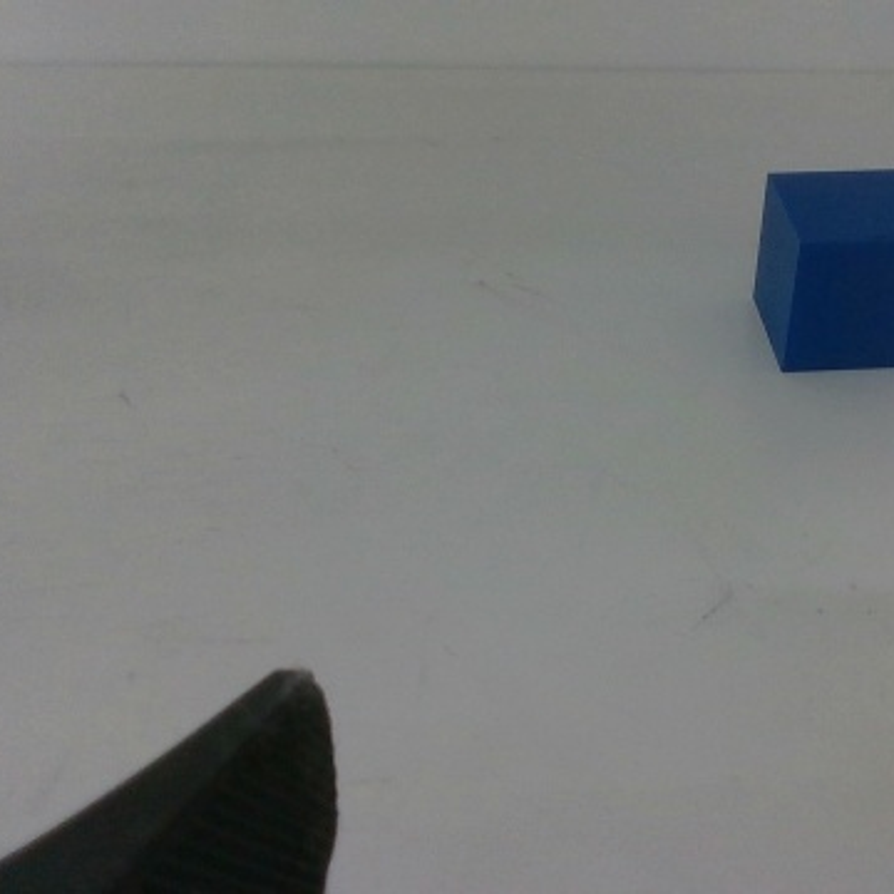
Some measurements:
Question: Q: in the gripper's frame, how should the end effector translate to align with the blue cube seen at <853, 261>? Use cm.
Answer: Right 6.8 cm; up 0.6 cm

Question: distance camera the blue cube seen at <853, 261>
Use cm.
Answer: About 35.6 cm

